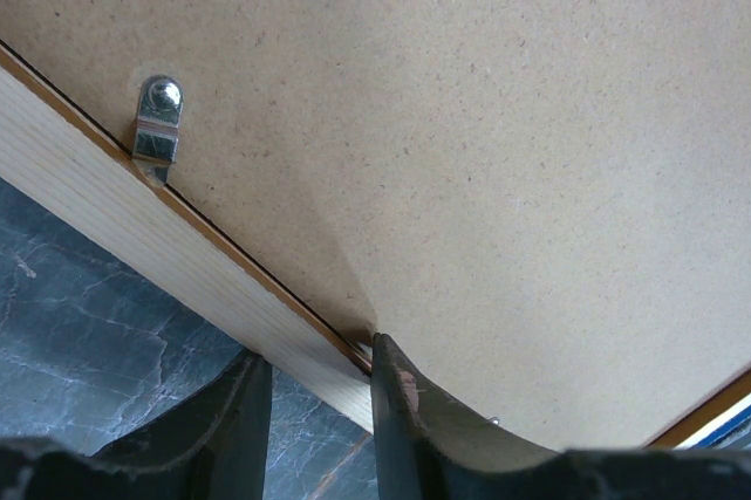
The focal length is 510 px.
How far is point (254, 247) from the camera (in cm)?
12.5
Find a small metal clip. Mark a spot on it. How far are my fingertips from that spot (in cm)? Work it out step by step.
Where the fingertips would meet: pixel (318, 345), depth ≈ 14.9 cm
Small metal clip: pixel (161, 102), depth ≈ 9.7 cm
Ahead = object depth − fingertip depth = 9.7 − 14.9 = -5.2 cm
Right of the fingertips ≈ -3.0 cm
Down from the fingertips ≈ -5.3 cm
Straight-line distance = √(ahead² + right² + down²) = √((-5.2)² + (-3.0)² + (-5.3)²) = 8.0 cm
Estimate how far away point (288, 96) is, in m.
0.106
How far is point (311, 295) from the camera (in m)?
0.140
